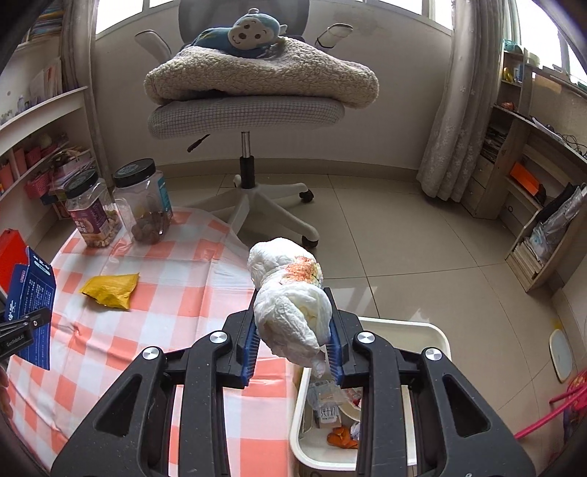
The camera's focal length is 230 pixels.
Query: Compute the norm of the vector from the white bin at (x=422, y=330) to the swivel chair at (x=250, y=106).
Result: Looks like 52.2 centimetres.
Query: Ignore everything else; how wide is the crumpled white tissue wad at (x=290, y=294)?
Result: I'd estimate 3.4 centimetres.
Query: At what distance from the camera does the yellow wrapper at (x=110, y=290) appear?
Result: Looks like 30.0 centimetres.
